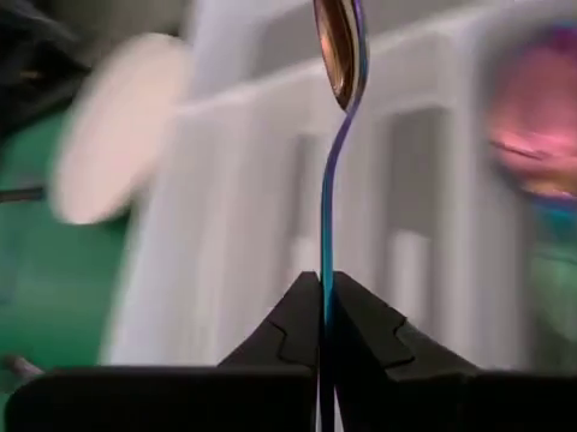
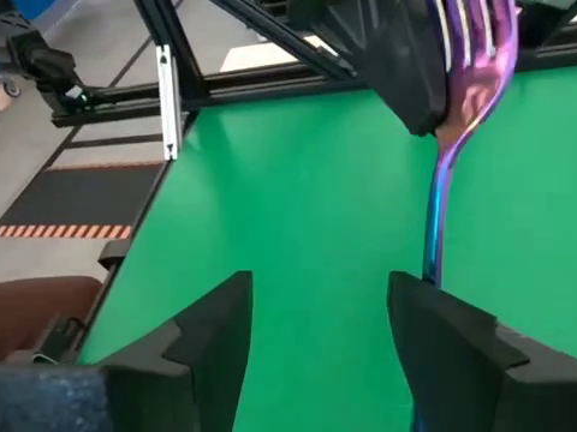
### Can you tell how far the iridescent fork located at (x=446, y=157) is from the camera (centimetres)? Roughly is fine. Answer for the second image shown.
11 cm

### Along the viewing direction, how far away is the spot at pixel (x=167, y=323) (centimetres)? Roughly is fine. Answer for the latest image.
7 cm

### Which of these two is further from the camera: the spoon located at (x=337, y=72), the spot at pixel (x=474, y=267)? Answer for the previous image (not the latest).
The spot at pixel (x=474, y=267)

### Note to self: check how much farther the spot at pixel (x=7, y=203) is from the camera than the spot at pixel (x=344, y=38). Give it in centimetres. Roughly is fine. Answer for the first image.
45 cm

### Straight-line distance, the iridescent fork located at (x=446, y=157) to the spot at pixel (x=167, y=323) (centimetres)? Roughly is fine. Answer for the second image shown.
9 cm

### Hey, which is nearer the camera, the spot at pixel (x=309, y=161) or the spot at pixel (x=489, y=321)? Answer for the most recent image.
The spot at pixel (x=489, y=321)

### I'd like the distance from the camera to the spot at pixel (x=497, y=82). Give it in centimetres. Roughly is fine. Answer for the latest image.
11 cm

